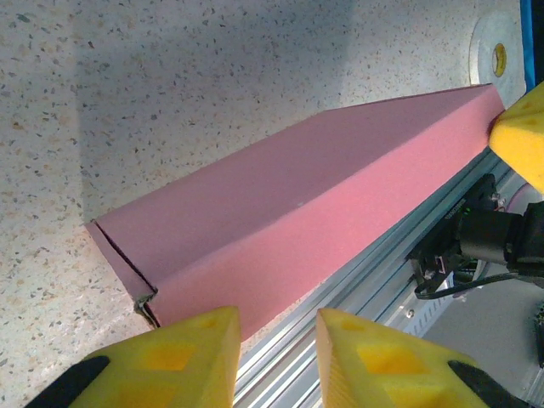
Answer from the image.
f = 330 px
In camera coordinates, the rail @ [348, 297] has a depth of 32.8 cm.
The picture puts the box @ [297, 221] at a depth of 10.6 cm.
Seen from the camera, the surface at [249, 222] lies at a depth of 10.6 cm.
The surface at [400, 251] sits 37.0 cm from the camera.
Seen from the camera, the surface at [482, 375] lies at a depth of 5.8 cm.
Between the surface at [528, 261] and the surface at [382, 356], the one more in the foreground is the surface at [382, 356].
